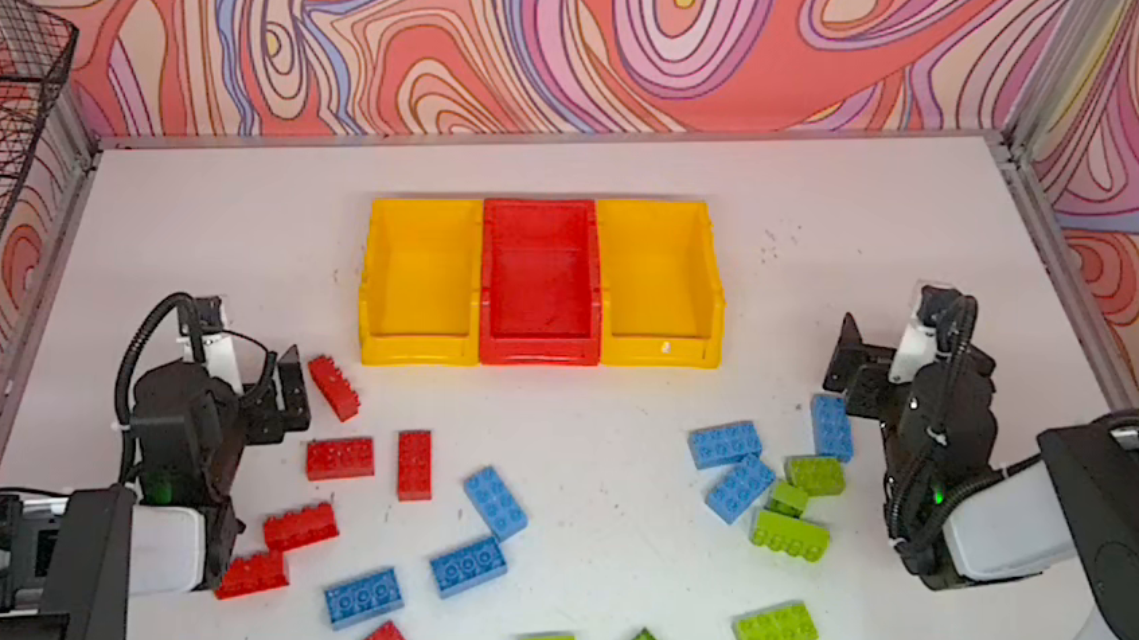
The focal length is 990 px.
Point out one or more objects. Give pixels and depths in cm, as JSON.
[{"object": "blue lego brick", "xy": [472, 565], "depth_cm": 87.2}, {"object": "blue lego brick", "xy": [714, 444], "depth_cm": 95.1}, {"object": "blue lego brick", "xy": [374, 593], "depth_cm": 85.7}, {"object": "blue lego brick right upright", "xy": [831, 418], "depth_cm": 97.1}, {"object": "green lego brick", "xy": [764, 632], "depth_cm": 84.2}, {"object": "small green lego brick", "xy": [810, 473], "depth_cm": 93.5}]
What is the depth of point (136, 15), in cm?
114.4
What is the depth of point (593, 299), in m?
0.998
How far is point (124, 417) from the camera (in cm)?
71.6
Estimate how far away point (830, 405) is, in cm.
97.8
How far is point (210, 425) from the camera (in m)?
0.752
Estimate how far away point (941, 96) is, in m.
1.263
